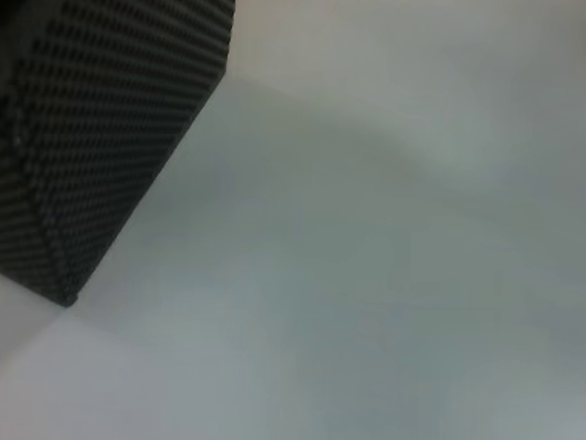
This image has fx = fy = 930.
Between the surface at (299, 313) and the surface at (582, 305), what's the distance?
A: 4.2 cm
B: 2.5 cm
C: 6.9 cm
C: 6.9 cm
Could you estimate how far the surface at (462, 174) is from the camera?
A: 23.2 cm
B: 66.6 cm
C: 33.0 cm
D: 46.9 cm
A: 23.2 cm
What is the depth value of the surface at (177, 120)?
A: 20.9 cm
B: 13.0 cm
A: 20.9 cm
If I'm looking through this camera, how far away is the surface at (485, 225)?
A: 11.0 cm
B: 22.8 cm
B: 22.8 cm
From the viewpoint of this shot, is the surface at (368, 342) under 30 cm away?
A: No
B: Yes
B: Yes
